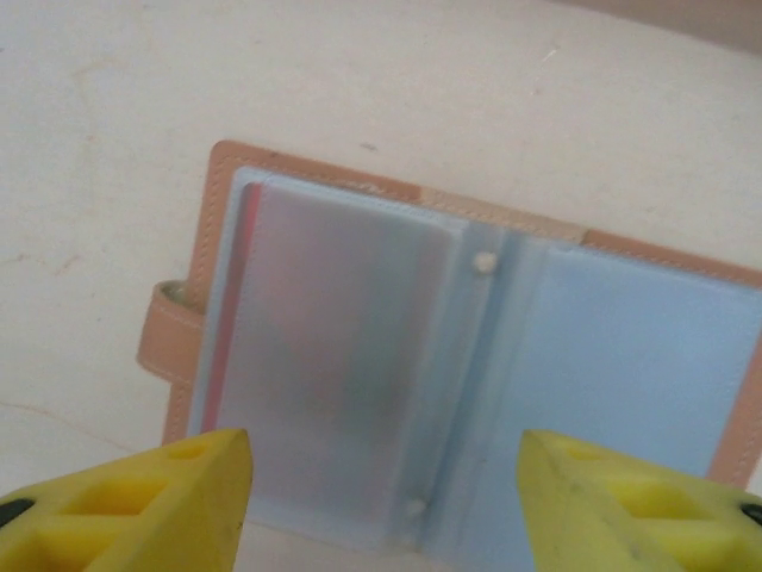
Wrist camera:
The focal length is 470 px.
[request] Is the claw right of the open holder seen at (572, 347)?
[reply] no
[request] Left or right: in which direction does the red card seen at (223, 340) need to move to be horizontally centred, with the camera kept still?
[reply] right
